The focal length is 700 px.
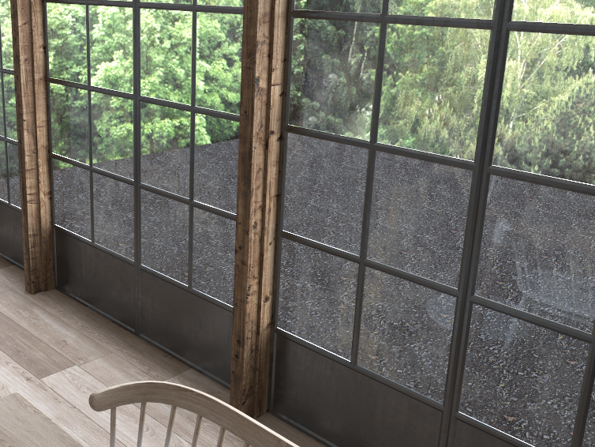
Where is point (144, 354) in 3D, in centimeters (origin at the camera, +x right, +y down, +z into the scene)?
(-77, 66, 351)

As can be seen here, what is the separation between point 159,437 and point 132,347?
78 centimetres

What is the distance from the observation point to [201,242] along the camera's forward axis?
3180 millimetres

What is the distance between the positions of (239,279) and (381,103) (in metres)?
0.93

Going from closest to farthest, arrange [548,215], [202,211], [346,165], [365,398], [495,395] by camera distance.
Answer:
[548,215], [495,395], [346,165], [365,398], [202,211]

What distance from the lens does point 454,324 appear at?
2398 mm

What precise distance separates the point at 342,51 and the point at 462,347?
1.09 metres

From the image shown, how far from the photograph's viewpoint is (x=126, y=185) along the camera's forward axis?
3479mm

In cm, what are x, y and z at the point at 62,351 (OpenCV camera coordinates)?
(-119, 65, 348)

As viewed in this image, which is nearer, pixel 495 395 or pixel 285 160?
pixel 495 395

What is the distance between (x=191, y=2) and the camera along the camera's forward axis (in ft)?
9.53

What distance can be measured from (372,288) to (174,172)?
1.15 m

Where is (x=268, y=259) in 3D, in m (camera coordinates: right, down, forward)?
(-0.12, 0.15, 2.85)

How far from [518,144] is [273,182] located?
0.99 meters

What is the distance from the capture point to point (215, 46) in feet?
9.40

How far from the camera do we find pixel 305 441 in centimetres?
294

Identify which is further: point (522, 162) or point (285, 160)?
point (285, 160)

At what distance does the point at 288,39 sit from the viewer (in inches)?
102

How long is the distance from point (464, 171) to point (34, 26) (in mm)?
2567

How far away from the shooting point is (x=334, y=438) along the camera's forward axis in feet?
9.45

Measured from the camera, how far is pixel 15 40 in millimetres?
3642

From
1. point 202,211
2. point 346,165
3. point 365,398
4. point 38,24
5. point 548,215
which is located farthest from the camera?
point 38,24

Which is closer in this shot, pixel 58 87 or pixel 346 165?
pixel 346 165
